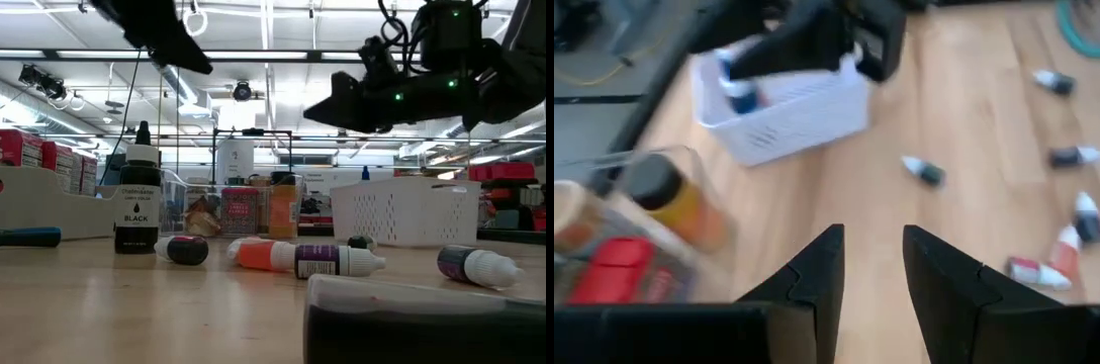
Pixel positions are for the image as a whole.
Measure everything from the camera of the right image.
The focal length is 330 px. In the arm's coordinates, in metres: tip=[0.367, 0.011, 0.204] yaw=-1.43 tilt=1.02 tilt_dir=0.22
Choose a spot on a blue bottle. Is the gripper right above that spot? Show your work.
Blue bottle: at (738, 93)
Going straight down, the gripper lands at: (891, 361)
Gap right in the picture: about -0.141 m
Gap up in the picture: about 0.241 m
Picture right, in the arm's axes = (cos(yaw), sin(yaw)) = (cos(-1.43), sin(-1.43)) = (0.140, -0.990)
Picture up, in the arm's axes = (-sin(yaw), cos(yaw)) = (0.990, 0.140)
Move = gap right * picture right + gap up * picture up = -0.141 * (0.140, -0.990) + 0.241 * (0.990, 0.140) = (0.219, 0.173) m
Goal = tip + move = (0.367, 0.011) + (0.219, 0.173) = (0.586, 0.184) m
Distance to move = sqrt(0.219^2 + 0.173^2) = 0.279 m
Lined up (within 0.02 m)? 0.279 >= 0.02, so no
